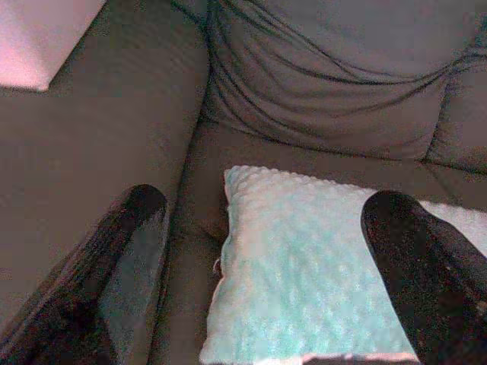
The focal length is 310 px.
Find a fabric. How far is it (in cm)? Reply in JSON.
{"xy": [338, 76], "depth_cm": 54.2}
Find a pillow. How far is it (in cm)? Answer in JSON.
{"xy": [300, 296], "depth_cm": 27.3}
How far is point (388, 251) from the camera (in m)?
0.088
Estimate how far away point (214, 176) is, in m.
0.475
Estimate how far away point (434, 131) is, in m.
0.667
